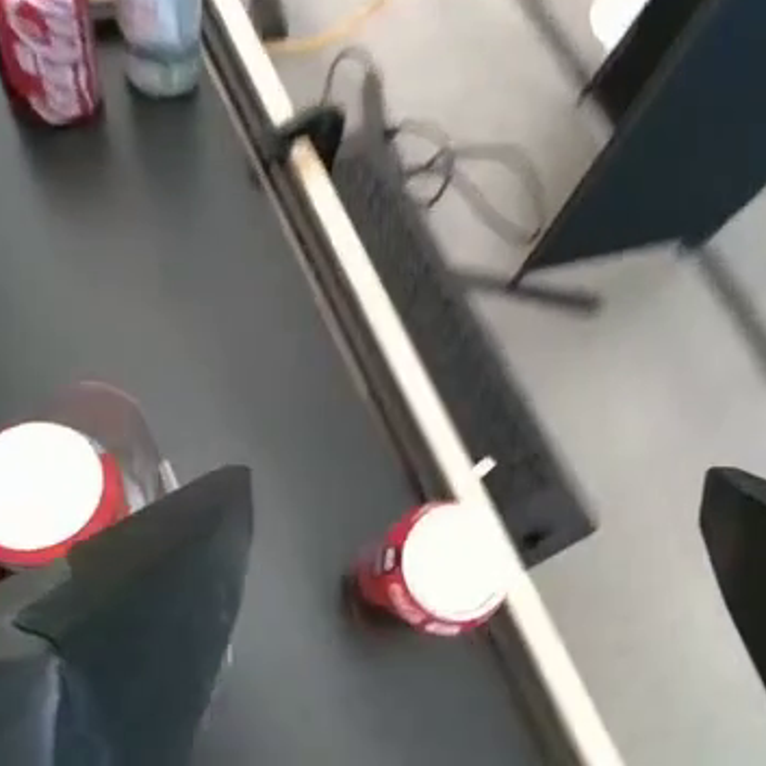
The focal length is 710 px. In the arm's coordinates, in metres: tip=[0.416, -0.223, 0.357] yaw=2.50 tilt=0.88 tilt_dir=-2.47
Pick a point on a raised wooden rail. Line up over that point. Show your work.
Raised wooden rail: pixel (356, 311)
Where the gripper would land: (246, 675)
Gap right in the picture ≈ 0.049 m
Gap up in the picture ≈ 0.243 m
Picture right, in the arm's axes = (cos(yaw), sin(yaw)) = (cos(2.50), sin(2.50)) = (-0.801, 0.598)
Picture up, in the arm's axes = (-sin(yaw), cos(yaw)) = (-0.598, -0.801)
Move = gap right · picture right + gap up · picture up = 0.049 · (-0.801, 0.598) + 0.243 · (-0.598, -0.801) = (-0.185, -0.165) m
Target = tip + move = (0.416, -0.223) + (-0.185, -0.165) = (0.231, -0.388) m
Distance to move = √((-0.185)² + (-0.165)²) = 0.248 m
Already lined up (within 0.02 m)? 0.248 ≥ 0.02, so no
